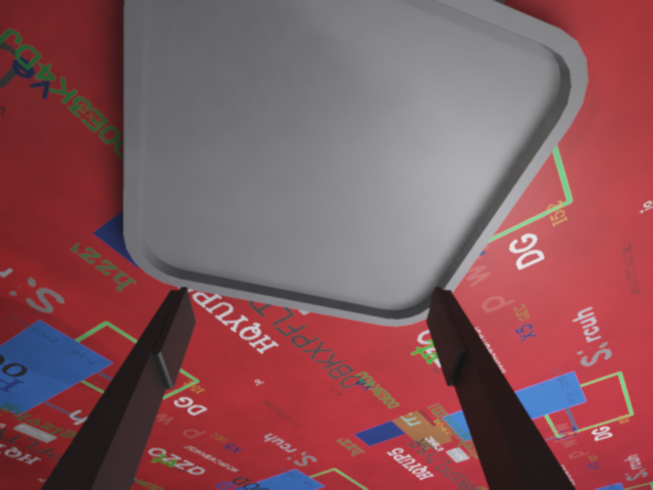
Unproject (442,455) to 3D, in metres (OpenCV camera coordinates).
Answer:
(0.129, 0.235, 0.416)

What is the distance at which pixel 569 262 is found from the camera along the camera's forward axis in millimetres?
252

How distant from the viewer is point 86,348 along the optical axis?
0.924 feet

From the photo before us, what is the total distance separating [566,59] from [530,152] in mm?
45

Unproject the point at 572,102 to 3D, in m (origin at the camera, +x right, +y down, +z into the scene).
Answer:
(0.116, -0.067, 0.176)

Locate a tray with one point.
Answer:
(334, 144)

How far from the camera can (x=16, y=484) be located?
41.0 centimetres

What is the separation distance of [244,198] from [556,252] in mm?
204

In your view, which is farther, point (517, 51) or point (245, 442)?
point (245, 442)

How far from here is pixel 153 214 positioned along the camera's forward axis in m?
0.212

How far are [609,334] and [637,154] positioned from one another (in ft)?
0.537

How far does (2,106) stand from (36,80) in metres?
0.024

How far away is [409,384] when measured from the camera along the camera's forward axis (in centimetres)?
33.0

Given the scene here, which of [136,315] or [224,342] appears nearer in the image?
[136,315]

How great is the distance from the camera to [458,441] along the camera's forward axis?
39.8 centimetres

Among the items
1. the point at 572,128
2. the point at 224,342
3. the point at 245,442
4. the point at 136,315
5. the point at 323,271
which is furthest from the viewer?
the point at 245,442

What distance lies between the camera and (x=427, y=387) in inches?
13.14

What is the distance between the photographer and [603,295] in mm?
273
